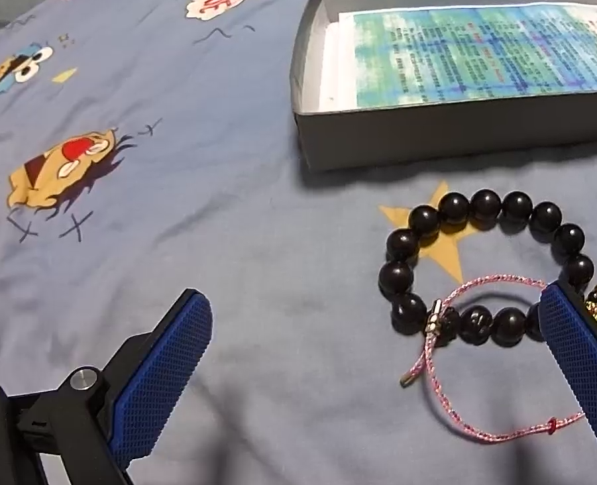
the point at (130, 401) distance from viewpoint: 0.08 meters
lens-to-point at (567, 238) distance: 0.15 meters
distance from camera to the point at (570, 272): 0.15 meters
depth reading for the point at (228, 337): 0.17 meters
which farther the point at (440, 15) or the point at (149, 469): the point at (440, 15)
